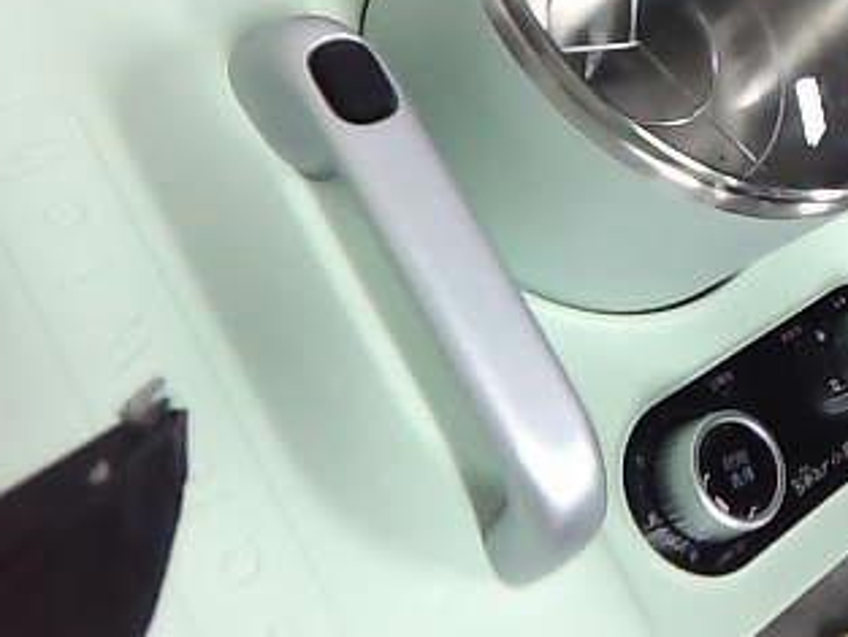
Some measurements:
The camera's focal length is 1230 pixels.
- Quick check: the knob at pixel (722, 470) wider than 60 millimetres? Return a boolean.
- false
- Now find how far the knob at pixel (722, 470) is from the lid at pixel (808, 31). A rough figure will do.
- 13 centimetres
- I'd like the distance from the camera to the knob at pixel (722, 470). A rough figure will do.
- The camera is 34 centimetres from the knob at pixel (722, 470).
